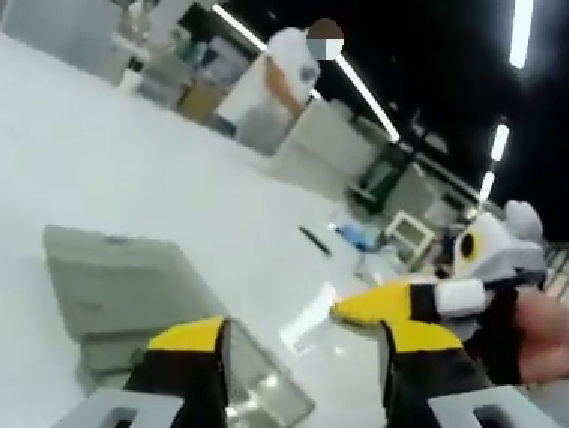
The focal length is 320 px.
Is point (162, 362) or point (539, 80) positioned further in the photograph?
point (539, 80)

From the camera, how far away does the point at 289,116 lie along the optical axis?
1645mm

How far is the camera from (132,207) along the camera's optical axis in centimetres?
43.2

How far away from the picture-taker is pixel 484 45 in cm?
256.7

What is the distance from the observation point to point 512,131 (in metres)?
3.48

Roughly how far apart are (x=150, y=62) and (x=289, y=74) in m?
1.87

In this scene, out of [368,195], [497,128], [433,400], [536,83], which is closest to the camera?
[433,400]

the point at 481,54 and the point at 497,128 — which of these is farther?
the point at 497,128

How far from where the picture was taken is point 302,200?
1.24 m

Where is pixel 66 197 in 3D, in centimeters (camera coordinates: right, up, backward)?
(-27.7, 1.4, -33.7)

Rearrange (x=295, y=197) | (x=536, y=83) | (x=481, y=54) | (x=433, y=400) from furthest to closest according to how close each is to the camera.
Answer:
(x=481, y=54)
(x=536, y=83)
(x=295, y=197)
(x=433, y=400)

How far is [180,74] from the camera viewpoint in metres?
2.87

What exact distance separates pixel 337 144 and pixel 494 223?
4.126 feet

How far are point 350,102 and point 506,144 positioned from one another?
2756 mm

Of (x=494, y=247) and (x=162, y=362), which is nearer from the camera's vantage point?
(x=162, y=362)

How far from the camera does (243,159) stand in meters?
1.24

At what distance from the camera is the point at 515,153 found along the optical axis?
3.82 meters

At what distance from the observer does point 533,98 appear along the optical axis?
2635mm

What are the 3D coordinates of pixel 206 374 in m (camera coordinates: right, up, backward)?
(-0.021, -0.043, -0.075)

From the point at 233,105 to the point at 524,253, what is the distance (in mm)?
1570

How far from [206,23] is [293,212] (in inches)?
136.68

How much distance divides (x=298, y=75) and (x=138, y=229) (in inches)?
55.03

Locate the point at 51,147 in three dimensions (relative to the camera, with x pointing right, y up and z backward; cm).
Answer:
(-36.2, 9.1, -38.9)
